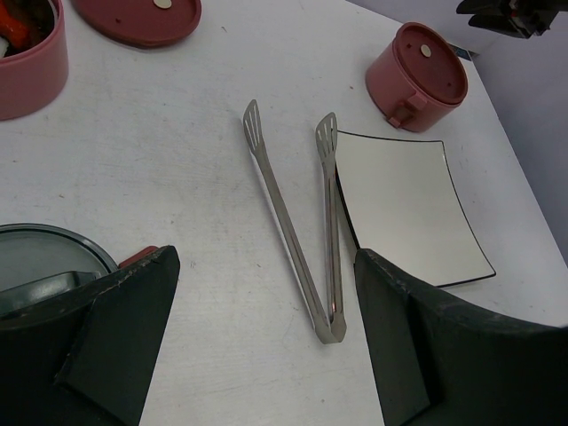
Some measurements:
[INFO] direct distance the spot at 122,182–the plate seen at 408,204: 35.2 cm
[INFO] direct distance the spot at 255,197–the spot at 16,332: 32.5 cm
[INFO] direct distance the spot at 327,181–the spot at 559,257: 47.9 cm
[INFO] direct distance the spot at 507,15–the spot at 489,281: 35.1 cm
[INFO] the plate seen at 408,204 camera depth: 46.8 cm
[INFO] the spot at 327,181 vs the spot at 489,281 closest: the spot at 327,181
